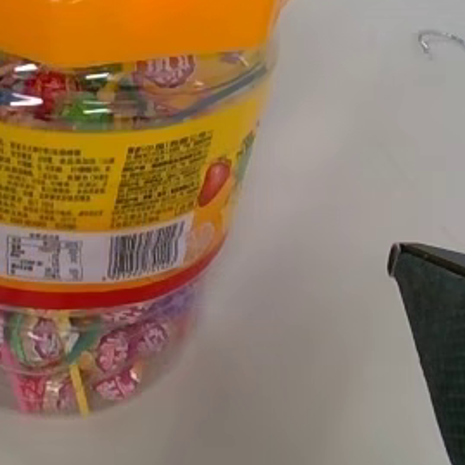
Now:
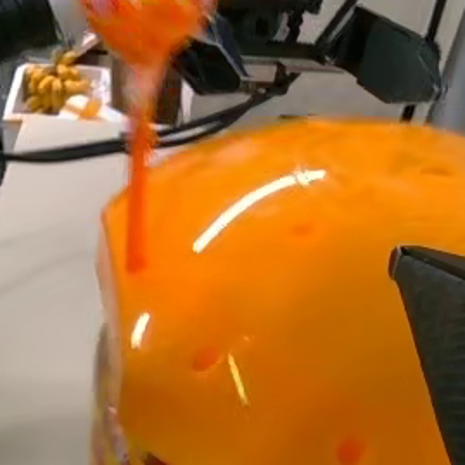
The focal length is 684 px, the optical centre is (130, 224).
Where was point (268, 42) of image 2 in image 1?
out of view
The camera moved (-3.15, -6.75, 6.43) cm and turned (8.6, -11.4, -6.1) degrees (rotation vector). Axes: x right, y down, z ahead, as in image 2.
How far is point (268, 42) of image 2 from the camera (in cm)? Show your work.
In image 1: out of view, so can't triangulate
Depth: about 28.6 cm
